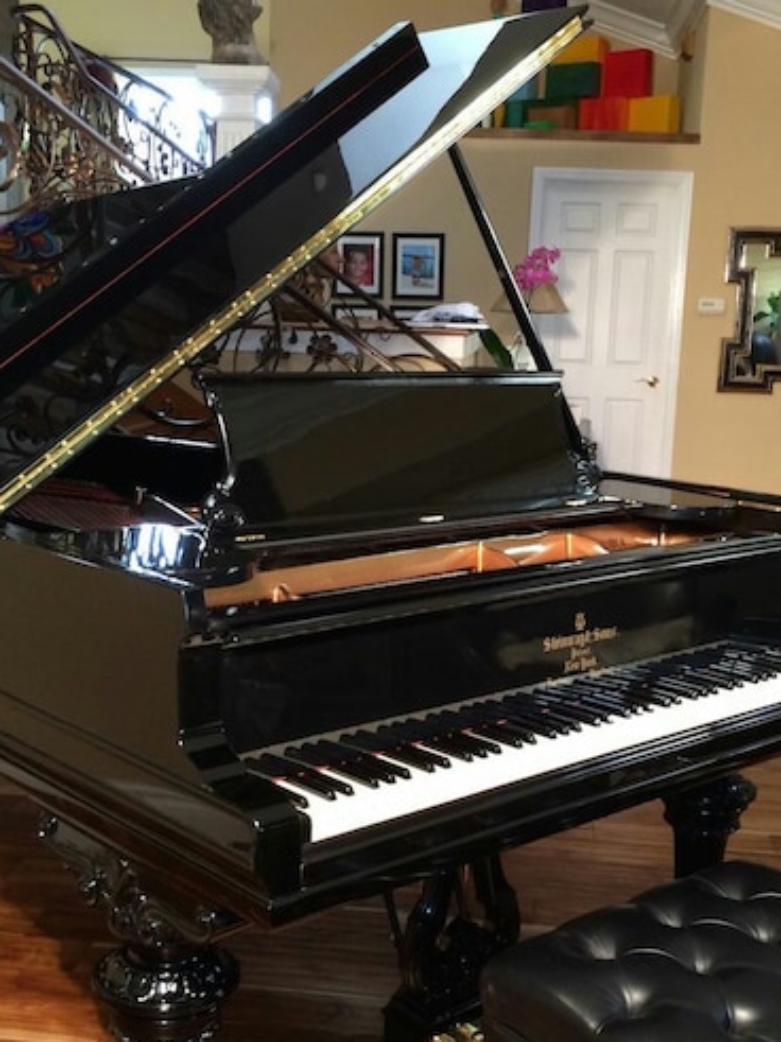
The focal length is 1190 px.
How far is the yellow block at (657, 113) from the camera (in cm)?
738.7
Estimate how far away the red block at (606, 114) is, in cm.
747.3
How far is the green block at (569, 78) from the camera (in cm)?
754.7
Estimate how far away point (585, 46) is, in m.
7.64
